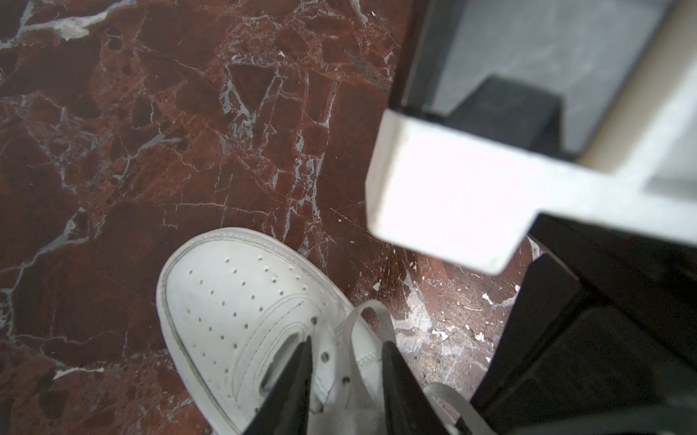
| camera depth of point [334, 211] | 20 cm. |
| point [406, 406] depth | 6 cm. |
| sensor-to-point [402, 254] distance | 19 cm. |
